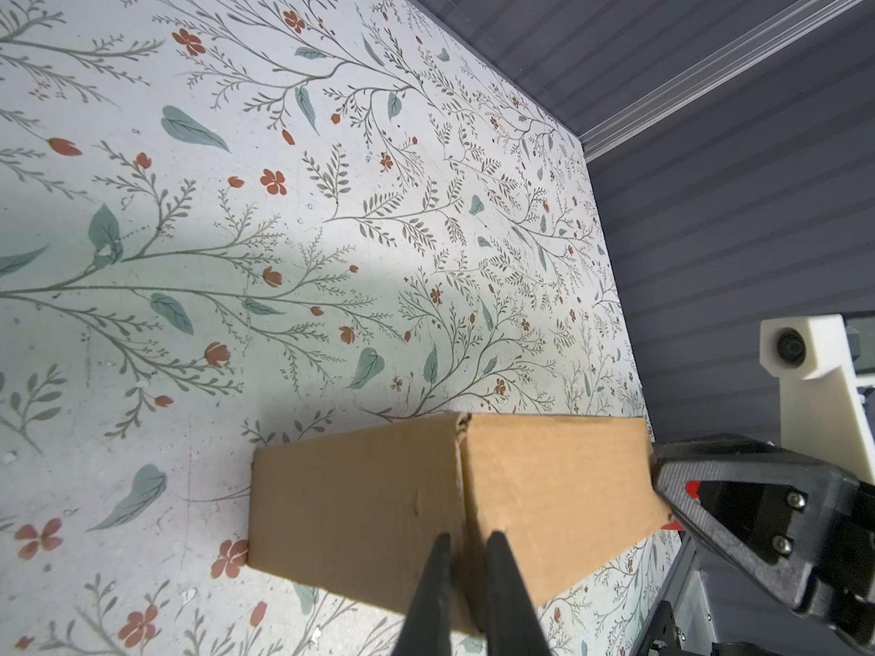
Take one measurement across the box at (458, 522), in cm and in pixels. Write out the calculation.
Real span ≈ 19.7 cm
Edge pixels: (250, 518), (659, 527)
Span in pixels = √((659 - 250)² + (527 - 518)²) = 409 px
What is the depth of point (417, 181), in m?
0.347
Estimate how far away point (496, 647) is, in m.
0.063
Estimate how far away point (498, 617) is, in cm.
6.8
